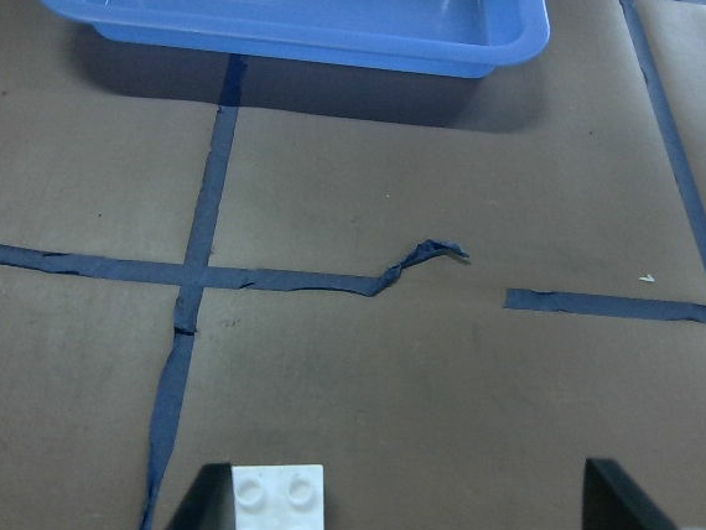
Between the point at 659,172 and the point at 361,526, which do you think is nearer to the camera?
the point at 361,526

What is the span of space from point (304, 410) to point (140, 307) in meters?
0.079

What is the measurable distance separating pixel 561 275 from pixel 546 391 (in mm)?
58

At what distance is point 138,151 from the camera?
27.6cm

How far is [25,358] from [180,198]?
0.091m

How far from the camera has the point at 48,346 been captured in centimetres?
22.4

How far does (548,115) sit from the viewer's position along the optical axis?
0.314 meters

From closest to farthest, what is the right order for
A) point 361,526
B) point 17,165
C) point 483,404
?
point 361,526 → point 483,404 → point 17,165

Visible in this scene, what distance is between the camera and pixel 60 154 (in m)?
0.272

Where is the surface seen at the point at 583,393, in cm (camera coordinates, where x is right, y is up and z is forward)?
(9.4, -5.2, 23.3)

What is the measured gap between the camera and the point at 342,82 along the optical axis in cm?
31.2

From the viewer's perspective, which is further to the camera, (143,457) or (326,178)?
(326,178)

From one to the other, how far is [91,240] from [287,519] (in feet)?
0.479

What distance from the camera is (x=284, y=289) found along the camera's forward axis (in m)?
0.245

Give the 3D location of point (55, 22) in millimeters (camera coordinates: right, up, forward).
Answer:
(-161, 131, 315)

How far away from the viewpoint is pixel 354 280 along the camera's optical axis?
9.85 inches

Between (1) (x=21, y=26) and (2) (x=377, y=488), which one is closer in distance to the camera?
(2) (x=377, y=488)

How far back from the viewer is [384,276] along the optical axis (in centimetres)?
25.0

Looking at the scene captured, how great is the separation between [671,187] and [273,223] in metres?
0.204

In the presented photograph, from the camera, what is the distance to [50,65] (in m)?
0.300

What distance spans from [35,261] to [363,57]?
0.182m

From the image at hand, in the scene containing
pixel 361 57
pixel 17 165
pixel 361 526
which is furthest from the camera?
pixel 361 57

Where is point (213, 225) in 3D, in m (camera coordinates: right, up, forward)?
(-0.062, 0.017, 0.259)
